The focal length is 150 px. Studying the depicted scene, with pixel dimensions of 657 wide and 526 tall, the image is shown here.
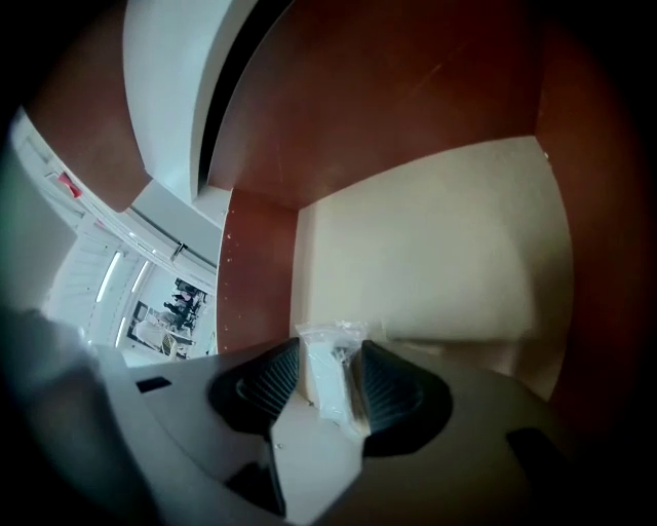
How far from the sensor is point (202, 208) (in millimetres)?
142

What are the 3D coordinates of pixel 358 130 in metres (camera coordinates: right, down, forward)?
(0.021, -0.094, 0.089)

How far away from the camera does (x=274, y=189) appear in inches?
6.43

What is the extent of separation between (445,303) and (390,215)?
7.8cm

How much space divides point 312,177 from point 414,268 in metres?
0.13

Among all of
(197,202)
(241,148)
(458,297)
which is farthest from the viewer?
(197,202)

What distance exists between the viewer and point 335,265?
154 millimetres

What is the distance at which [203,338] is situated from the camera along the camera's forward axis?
2.22 m

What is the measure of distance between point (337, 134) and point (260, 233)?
13.6 cm

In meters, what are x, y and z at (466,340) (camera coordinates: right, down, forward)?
(0.082, 0.046, 0.069)

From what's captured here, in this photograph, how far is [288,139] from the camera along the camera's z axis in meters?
0.10

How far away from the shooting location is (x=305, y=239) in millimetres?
195

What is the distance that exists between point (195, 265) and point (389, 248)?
0.50 metres

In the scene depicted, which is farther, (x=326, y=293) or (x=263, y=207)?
(x=263, y=207)

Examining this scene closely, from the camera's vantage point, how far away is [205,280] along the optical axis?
0.39 metres

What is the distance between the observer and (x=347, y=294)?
0.14m

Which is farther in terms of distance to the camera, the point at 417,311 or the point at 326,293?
the point at 326,293
